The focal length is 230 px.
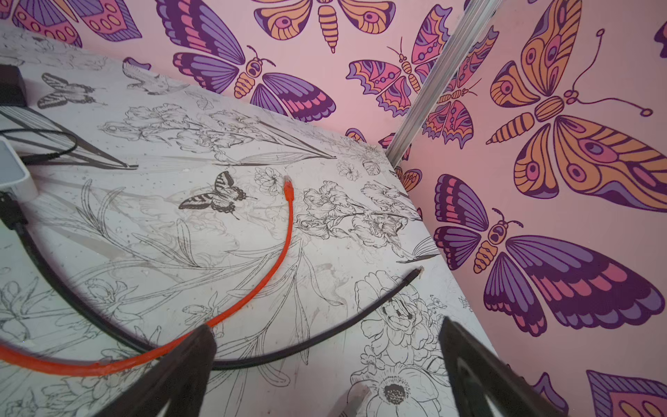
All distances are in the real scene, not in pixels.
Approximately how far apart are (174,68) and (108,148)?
0.882 feet

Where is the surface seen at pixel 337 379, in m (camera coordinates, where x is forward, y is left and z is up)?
(0.209, -0.009, -0.147)

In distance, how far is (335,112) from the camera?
579mm

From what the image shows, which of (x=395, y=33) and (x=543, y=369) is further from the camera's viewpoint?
(x=395, y=33)

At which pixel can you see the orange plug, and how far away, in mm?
(287,184), 358 mm

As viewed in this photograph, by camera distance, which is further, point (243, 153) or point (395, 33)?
point (395, 33)

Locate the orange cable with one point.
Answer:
(291, 216)

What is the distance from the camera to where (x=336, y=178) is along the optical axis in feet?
1.464

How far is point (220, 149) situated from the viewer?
376 millimetres

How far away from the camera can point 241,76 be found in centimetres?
50.3

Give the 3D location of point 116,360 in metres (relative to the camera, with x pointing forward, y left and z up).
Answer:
(0.166, 0.148, -0.104)

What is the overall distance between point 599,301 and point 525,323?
8.5cm

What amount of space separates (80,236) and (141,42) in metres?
0.409

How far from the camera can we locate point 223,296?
222 millimetres

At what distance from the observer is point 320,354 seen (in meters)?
0.219

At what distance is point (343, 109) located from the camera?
0.577 meters

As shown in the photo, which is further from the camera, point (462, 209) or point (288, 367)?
point (462, 209)

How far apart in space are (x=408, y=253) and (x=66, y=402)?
0.370 m

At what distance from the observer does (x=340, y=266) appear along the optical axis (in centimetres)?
30.3
